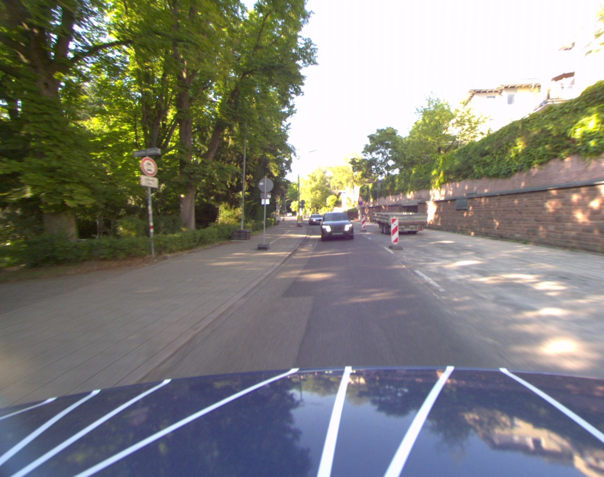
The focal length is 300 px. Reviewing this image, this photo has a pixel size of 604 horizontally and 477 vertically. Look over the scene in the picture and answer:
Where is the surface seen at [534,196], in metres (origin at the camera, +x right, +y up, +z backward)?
(9.74, 1.74, -11.09)

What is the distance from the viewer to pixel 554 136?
10370mm

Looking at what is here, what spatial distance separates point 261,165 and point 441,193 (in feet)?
45.5

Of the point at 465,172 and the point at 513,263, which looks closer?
the point at 513,263

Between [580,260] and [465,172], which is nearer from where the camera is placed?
[580,260]

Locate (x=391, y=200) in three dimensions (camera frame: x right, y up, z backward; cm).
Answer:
(1151, 476, -3650)

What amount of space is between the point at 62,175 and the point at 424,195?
2424cm

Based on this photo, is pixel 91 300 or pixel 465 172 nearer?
pixel 91 300

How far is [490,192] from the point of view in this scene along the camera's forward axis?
608 inches

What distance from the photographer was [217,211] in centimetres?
2447

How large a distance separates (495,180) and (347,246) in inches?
362

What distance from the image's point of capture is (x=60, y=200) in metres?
11.2

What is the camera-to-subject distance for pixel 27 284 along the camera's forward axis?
978 centimetres

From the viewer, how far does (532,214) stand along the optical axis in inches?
444

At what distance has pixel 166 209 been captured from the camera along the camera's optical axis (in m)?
22.7

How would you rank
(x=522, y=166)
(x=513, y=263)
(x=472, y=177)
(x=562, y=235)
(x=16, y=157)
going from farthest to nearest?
(x=472, y=177)
(x=16, y=157)
(x=522, y=166)
(x=562, y=235)
(x=513, y=263)

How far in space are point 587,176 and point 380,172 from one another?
3507 centimetres

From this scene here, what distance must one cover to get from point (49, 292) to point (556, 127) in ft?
54.5

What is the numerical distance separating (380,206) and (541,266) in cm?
3310

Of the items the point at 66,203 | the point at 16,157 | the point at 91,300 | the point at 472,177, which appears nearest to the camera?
the point at 91,300

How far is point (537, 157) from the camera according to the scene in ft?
37.3

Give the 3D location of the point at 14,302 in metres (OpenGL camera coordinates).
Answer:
(-5.45, -1.19, -6.97)

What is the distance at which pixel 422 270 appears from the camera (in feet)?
26.2
